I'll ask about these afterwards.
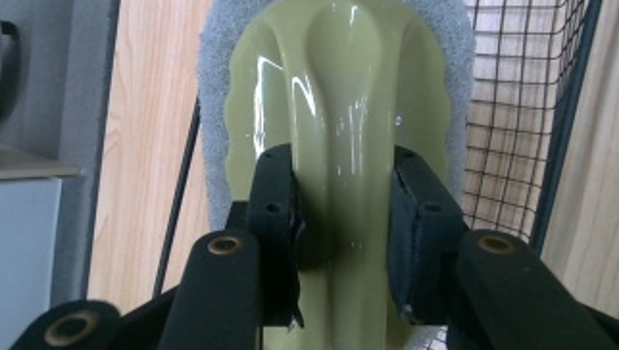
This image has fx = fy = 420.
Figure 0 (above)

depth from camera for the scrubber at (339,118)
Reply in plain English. The depth of the scrubber at (339,118) is 87 mm.
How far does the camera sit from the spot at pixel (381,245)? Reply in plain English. Seen from the camera, the spot at pixel (381,245) lies at a depth of 92 mm.
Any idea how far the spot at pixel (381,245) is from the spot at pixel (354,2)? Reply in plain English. distance from the spot at pixel (381,245) to the spot at pixel (354,2) is roughly 52 mm
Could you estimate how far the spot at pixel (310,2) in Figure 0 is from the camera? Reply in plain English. The depth of the spot at pixel (310,2) in Figure 0 is 89 mm.
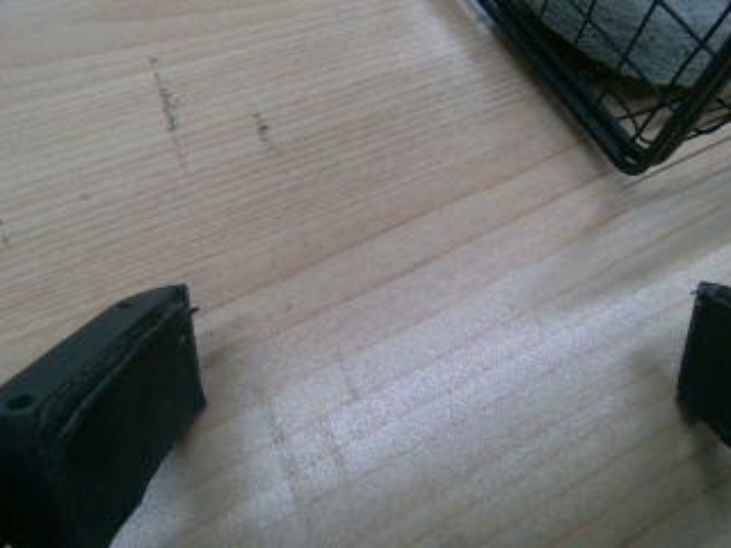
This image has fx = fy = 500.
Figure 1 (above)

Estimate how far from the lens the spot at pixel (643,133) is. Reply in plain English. The camera is separated from the spot at pixel (643,133) by 123 mm.
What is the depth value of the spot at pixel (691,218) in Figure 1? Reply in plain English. The camera depth at the spot at pixel (691,218) in Figure 1 is 113 mm.
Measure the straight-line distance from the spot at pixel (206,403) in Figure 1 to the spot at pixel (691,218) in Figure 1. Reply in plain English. Going straight from the spot at pixel (206,403) in Figure 1 to the spot at pixel (691,218) in Figure 1 covers 116 mm.
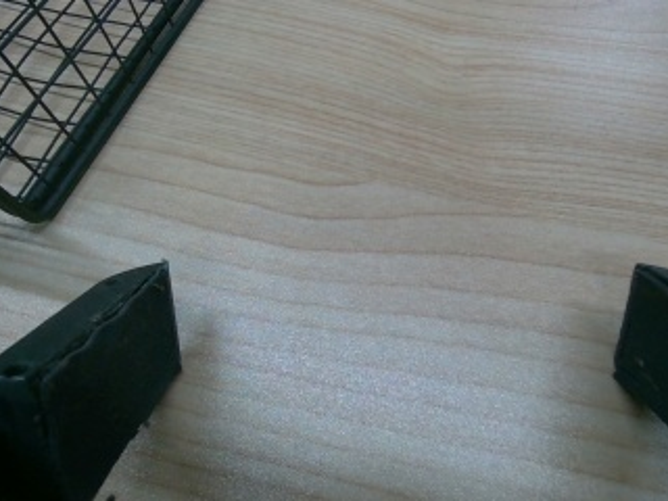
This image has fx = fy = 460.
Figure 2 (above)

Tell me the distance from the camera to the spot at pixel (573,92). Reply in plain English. The depth of the spot at pixel (573,92) is 127 mm.
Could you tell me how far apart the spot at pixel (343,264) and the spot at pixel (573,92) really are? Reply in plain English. The vector from the spot at pixel (343,264) to the spot at pixel (573,92) has a length of 85 mm.
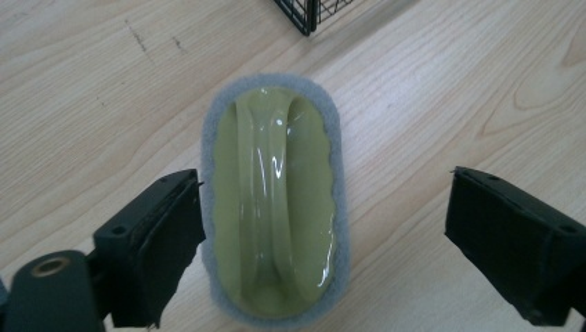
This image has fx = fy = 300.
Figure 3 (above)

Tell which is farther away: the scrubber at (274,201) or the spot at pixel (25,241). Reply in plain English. As for the scrubber at (274,201) and the spot at pixel (25,241), the farther away is the spot at pixel (25,241).
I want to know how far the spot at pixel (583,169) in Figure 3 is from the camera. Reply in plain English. The distance from the camera to the spot at pixel (583,169) in Figure 3 is 177 mm.
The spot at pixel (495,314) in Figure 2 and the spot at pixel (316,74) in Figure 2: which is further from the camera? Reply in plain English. Of the two, the spot at pixel (495,314) in Figure 2 and the spot at pixel (316,74) in Figure 2, the farther is the spot at pixel (316,74) in Figure 2.
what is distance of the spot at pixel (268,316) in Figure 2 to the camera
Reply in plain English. Judging by eye, the spot at pixel (268,316) in Figure 2 is 101 mm from the camera.
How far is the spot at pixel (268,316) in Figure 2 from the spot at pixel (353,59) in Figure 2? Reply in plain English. The spot at pixel (353,59) in Figure 2 lies at a distance from the spot at pixel (268,316) in Figure 2 of about 83 mm.
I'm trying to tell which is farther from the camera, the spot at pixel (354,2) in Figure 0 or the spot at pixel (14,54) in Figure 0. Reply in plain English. Of the spot at pixel (354,2) in Figure 0 and the spot at pixel (14,54) in Figure 0, the one with the larger depth is the spot at pixel (14,54) in Figure 0.
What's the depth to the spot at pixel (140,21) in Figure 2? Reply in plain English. The camera's distance to the spot at pixel (140,21) in Figure 2 comes out to 141 mm.
